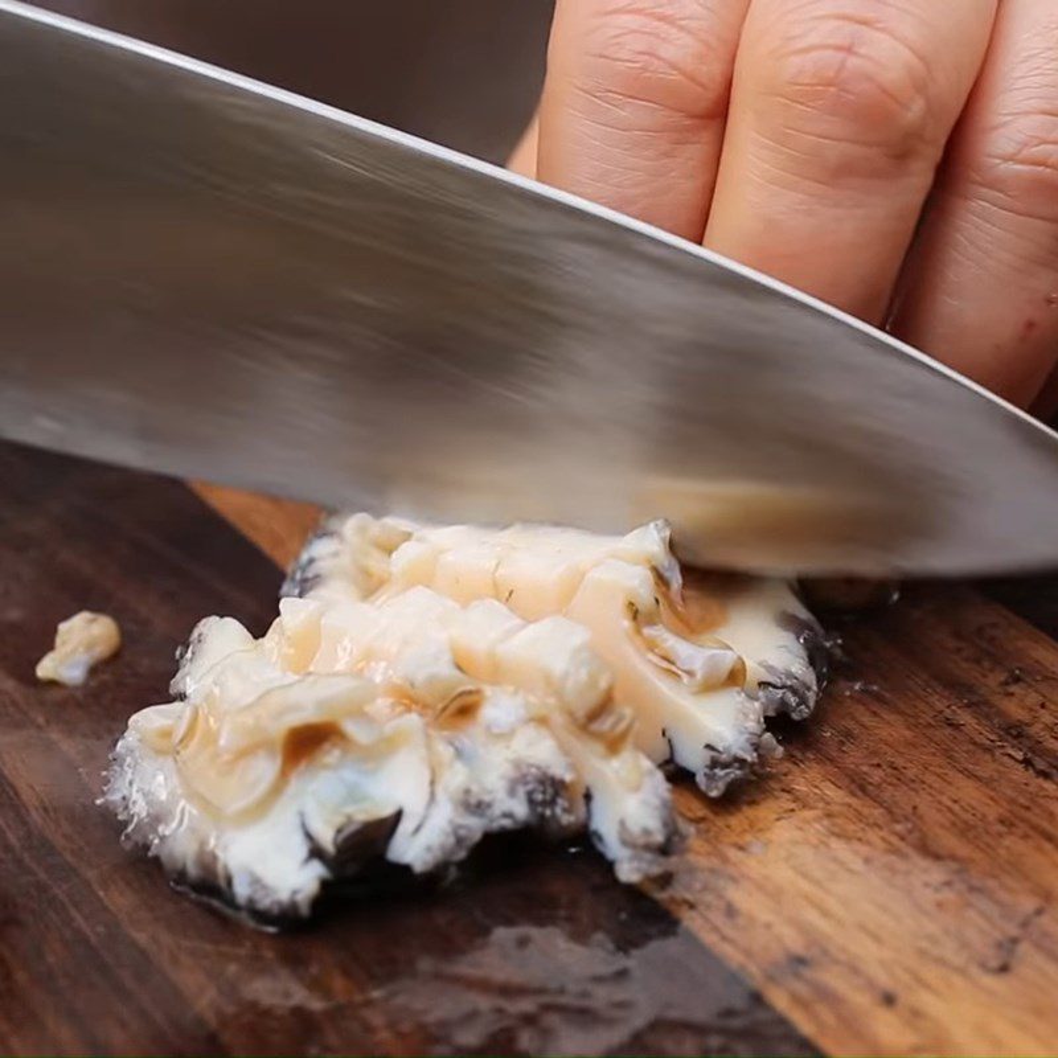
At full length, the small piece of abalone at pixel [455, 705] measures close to 6.0 cm.
